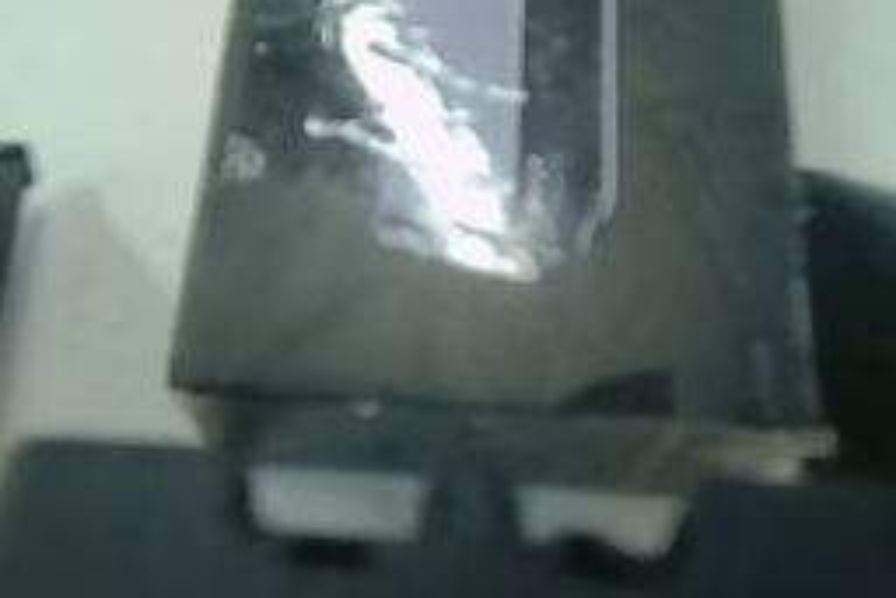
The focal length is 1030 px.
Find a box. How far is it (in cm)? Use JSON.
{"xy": [498, 194], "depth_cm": 9.0}
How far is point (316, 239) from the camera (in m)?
0.09
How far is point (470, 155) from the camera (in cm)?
9.2
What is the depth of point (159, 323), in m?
0.11
